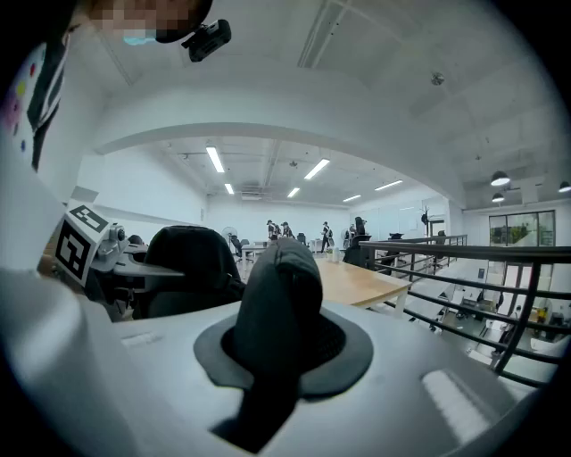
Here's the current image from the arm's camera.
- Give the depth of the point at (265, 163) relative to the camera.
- 422.4 cm
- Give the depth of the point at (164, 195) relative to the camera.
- 281.7 cm
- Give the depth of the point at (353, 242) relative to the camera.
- 164.3 cm
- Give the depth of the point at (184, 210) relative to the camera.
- 395.8 cm
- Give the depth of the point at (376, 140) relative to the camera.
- 145.4 cm
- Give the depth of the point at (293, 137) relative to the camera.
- 133.1 cm
